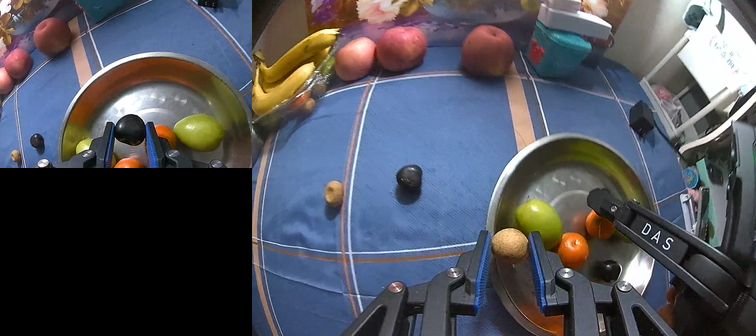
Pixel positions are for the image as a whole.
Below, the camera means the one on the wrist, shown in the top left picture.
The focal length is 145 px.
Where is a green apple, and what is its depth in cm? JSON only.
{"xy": [198, 132], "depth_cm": 12.0}
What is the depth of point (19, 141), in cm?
24.0
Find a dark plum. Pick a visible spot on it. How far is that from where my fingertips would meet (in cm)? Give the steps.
Where the fingertips would meet: at (129, 128), depth ≈ 12.9 cm
Dark plum: at (130, 133), depth ≈ 11.4 cm
Forward = object depth - fingertip depth = 11.4 - 12.9 = -1.5 cm
Right of the fingertips ≈ 0.1 cm
Down from the fingertips ≈ 0.0 cm
Total distance = sqrt(forward^2 + right^2 + down^2) = sqrt((-1.5)^2 + 0.1^2 + 0.0^2) = 1.5 cm
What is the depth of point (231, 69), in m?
0.16
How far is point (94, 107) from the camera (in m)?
0.19
